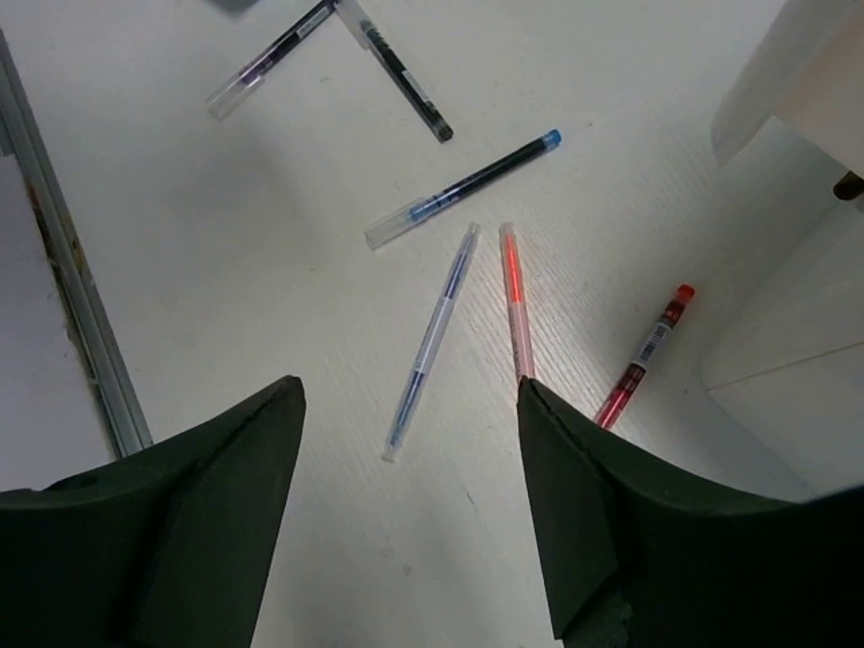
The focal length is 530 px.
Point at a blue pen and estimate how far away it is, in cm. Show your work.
Location: (461, 266)
Opposite edges: (386, 460), (476, 224)
Apparent size = √((476 - 386)² + (460 - 224)²) = 253 px
Physical size ≈ 15.4 cm
Depth = focal length × physical size / apparent size = 530 × 15.4 / 253 = 32.3 cm
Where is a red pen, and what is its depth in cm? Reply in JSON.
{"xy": [616, 401], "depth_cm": 29.8}
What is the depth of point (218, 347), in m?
0.334
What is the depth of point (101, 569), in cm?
5.9
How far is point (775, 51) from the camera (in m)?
0.139
